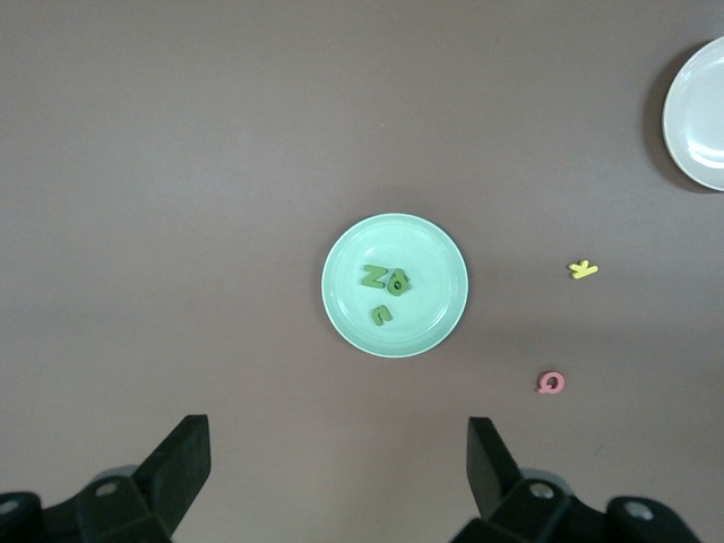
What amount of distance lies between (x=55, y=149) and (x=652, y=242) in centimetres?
84.9

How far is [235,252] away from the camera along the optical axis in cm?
62.8

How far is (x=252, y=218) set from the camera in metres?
0.621

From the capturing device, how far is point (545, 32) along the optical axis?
576 millimetres

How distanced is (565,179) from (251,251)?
449mm

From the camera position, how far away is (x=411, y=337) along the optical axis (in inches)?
24.59

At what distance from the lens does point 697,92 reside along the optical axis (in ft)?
1.869

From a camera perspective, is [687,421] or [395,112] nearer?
[395,112]

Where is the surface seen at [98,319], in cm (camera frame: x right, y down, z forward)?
(-39.7, 6.4, 64.7)

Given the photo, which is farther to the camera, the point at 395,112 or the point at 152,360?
the point at 152,360

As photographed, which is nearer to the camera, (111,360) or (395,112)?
(395,112)

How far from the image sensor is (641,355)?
62.9cm

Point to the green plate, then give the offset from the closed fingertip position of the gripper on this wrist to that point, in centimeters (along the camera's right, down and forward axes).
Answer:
[436, 255], offset (10.8, -9.2, 44.7)

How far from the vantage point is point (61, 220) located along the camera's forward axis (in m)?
0.629

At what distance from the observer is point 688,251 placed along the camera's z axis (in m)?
0.607

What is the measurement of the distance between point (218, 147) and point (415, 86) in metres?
0.283

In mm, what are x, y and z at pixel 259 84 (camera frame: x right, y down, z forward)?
(-145, -262, 595)

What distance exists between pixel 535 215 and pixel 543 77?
184 millimetres
